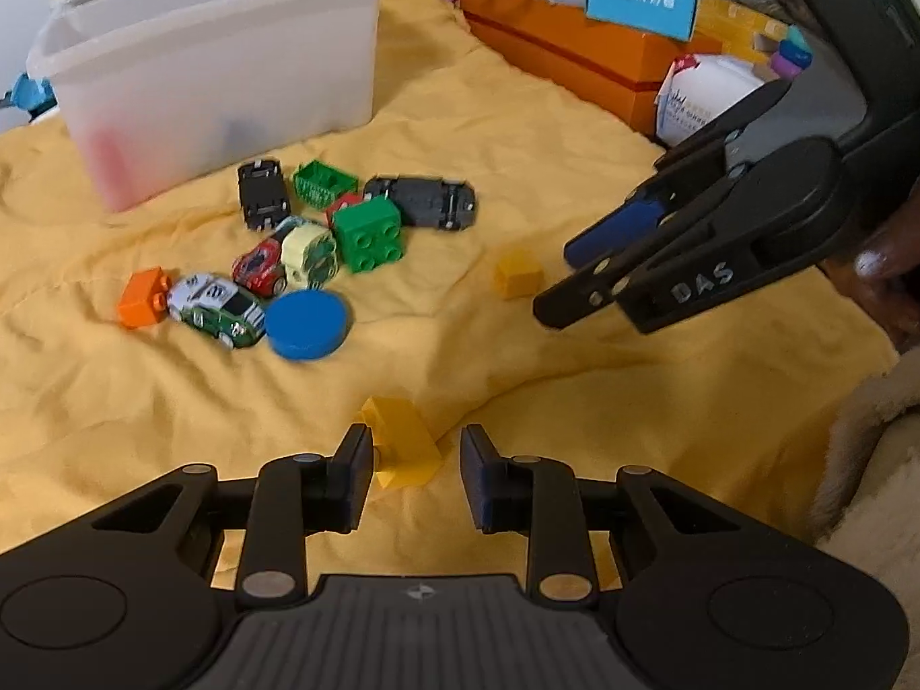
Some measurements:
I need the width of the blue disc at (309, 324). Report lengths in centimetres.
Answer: 4.0 centimetres
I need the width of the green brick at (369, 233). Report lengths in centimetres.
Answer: 3.4 centimetres
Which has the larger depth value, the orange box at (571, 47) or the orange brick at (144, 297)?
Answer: The orange box
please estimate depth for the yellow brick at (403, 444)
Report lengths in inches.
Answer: 6.6 inches
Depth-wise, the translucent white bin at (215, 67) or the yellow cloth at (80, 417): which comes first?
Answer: The yellow cloth
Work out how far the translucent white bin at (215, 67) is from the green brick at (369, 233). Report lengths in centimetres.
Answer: 17.3 centimetres
